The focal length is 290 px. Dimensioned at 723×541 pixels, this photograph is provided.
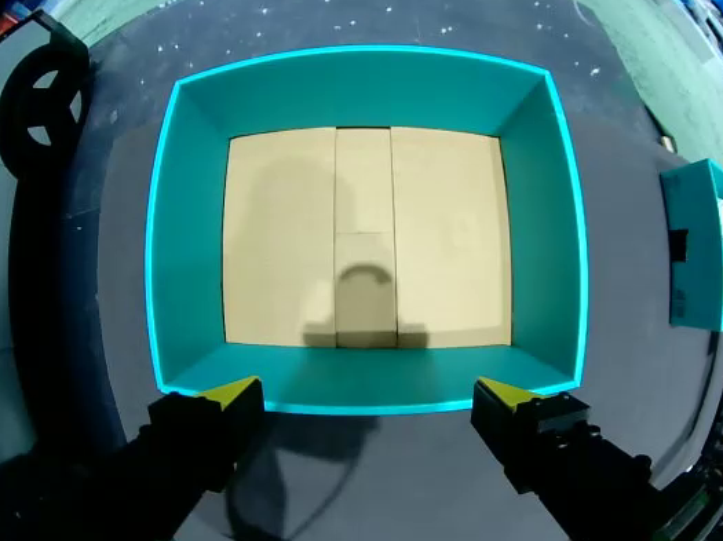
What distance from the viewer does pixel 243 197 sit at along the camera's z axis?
33.5 cm

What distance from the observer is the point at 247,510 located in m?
0.334

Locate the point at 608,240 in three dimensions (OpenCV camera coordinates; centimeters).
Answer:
(36.6, -4.9, 31.9)

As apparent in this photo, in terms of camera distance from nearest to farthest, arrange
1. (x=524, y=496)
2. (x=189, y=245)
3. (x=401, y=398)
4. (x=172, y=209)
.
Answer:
1. (x=401, y=398)
2. (x=172, y=209)
3. (x=189, y=245)
4. (x=524, y=496)

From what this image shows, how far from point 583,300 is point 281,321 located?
31.1cm

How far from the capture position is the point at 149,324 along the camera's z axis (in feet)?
0.659

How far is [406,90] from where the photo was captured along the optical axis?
0.254 m

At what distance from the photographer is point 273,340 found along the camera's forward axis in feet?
1.082

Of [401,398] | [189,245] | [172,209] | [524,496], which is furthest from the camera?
[524,496]

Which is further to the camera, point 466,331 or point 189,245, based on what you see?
point 466,331

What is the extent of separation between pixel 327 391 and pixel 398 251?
0.577 feet

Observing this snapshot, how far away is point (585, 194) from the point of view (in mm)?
321

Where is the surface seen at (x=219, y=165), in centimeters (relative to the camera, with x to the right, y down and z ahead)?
(-17.9, -13.1, 31.8)

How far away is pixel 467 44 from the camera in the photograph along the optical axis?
1.068 ft

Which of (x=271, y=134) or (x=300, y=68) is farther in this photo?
(x=271, y=134)

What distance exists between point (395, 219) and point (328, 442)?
293mm

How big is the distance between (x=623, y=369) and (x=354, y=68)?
22.40 inches

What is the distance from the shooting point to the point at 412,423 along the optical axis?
32.7cm

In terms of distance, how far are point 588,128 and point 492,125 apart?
20.9 cm

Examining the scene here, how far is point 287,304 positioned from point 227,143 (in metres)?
0.227

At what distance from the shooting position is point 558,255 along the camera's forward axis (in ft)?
0.727

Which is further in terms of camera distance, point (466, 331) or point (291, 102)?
point (466, 331)

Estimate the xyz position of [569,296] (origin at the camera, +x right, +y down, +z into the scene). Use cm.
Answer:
(17.8, 2.2, 20.4)
